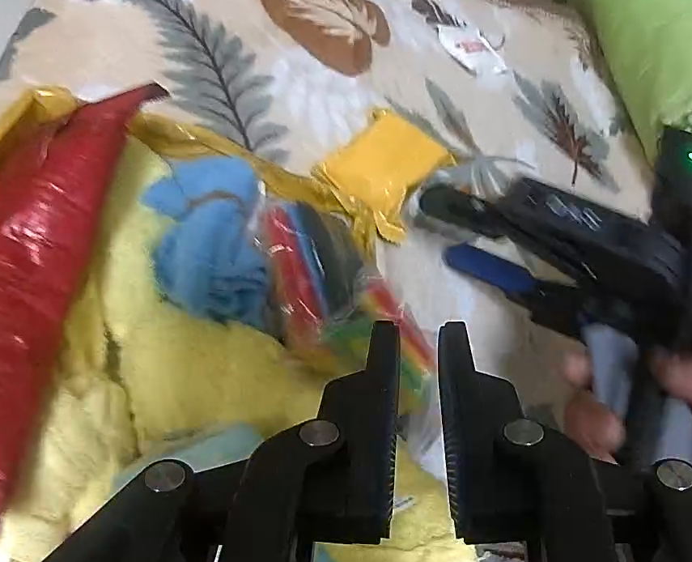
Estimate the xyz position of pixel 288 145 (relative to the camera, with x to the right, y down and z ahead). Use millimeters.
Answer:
(-36, -81, 294)

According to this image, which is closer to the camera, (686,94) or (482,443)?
(482,443)

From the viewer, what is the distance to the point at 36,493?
0.405 ft

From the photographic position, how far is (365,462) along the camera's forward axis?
7.6 centimetres

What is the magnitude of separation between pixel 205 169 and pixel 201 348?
0.077 m

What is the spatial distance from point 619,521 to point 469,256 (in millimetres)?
247

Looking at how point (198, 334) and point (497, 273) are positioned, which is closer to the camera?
point (198, 334)

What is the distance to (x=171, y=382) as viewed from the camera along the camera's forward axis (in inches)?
6.08

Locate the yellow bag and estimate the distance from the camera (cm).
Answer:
(17, 111), 17.6 cm

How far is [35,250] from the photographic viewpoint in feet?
0.452

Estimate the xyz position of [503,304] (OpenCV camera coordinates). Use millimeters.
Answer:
(106, 17, 327)

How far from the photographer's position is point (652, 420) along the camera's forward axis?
17.6 cm

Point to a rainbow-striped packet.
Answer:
[413, 351]

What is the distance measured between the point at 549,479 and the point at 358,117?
30.4 cm

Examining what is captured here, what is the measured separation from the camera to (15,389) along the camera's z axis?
0.122 metres

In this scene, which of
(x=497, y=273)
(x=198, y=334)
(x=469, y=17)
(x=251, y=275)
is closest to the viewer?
(x=198, y=334)

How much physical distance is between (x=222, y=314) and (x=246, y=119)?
15.6 centimetres

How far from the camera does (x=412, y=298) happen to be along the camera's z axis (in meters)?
0.292

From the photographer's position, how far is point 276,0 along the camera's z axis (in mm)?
346
